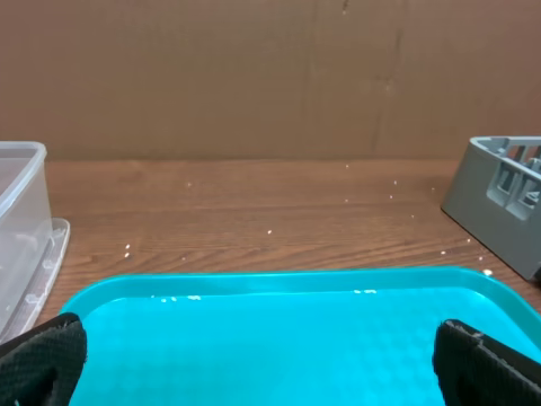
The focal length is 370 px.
Q1. Could you figure out which of the spot at (304, 296) and the spot at (187, 91) is farther away? Answer in a sentence.
A1. The more distant is the spot at (187, 91).

Q2. How far would I have to move to get from the spot at (304, 296) to the spot at (413, 28) in a straight line? Answer in centimetres. Answer in a sentence.
A2. It's about 46.5 centimetres.

Q3. Is the spot at (339, 277) nearer the camera than the spot at (413, 28), or is it the reverse? Tell me briefly.
A3. Looks like the spot at (339, 277).

Q4. Which is nearer in depth, the spot at (179, 324) or the spot at (289, 143)? Answer in a sentence.
A4. The spot at (179, 324) is the nearer one.

